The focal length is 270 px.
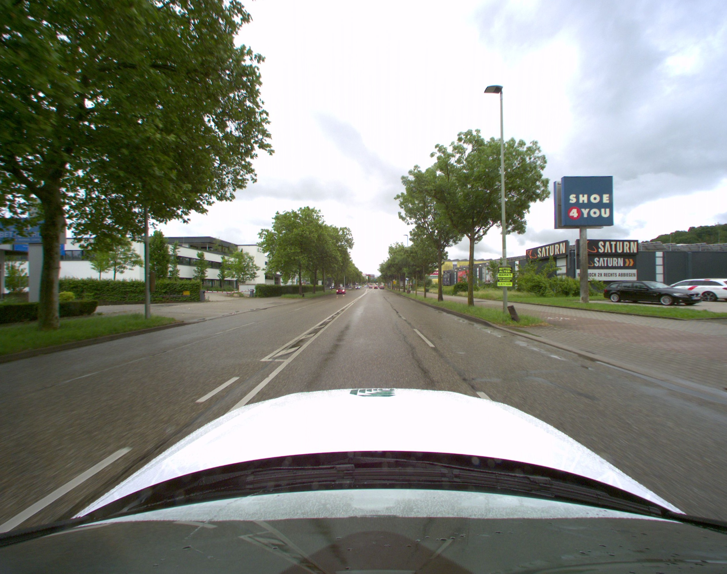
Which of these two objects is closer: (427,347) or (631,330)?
(427,347)

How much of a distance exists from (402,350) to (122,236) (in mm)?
14638

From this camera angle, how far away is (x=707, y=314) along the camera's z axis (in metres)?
10.4

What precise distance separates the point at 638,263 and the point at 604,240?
5.40 m

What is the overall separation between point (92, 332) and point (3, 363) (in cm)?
266

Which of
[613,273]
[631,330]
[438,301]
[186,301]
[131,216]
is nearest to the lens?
[631,330]

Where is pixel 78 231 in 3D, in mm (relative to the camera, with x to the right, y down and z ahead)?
(-13463, -2475, 12648)

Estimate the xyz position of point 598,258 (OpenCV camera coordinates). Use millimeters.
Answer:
(25809, -2964, 30475)

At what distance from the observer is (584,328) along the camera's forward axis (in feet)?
29.2

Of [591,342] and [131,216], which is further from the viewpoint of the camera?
[131,216]

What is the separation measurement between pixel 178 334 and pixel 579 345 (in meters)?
12.3

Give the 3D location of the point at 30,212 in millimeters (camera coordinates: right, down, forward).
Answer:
(-13354, -2859, 10747)

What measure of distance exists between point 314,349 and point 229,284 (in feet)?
178

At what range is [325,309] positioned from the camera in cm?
1763

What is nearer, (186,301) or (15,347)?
(15,347)

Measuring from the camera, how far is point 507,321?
10.8m

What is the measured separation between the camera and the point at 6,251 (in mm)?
19741

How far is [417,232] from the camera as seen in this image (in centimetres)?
2623

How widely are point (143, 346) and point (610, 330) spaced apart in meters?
13.7

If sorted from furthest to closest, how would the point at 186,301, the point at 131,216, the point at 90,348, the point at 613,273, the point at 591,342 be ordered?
the point at 613,273
the point at 186,301
the point at 131,216
the point at 90,348
the point at 591,342

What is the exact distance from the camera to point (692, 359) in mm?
5315

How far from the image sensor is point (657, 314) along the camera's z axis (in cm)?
1110

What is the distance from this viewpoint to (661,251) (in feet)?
105
